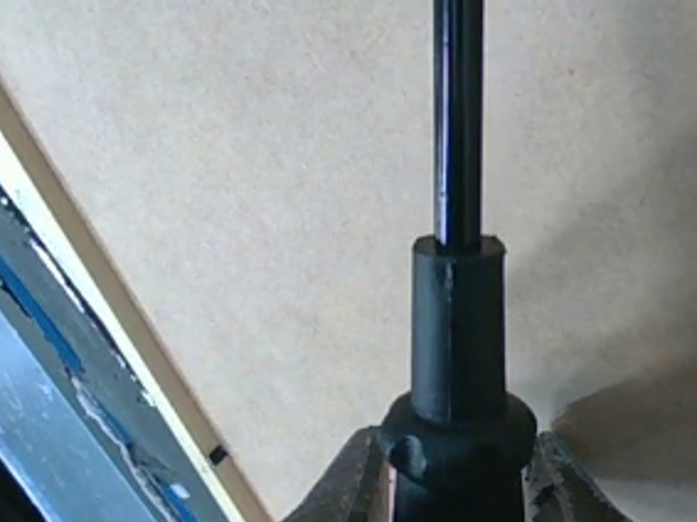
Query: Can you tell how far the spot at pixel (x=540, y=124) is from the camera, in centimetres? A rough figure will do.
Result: 11 centimetres, roughly.
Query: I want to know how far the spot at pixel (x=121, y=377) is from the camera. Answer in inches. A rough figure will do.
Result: 15 inches, roughly.
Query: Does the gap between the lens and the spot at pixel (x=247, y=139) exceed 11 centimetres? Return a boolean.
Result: true
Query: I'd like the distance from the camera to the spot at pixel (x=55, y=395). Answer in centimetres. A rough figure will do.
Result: Depth: 48 centimetres.
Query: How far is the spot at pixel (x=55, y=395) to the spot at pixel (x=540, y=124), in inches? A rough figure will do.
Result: The distance is about 16 inches.
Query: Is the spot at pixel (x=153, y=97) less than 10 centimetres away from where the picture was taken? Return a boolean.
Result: false
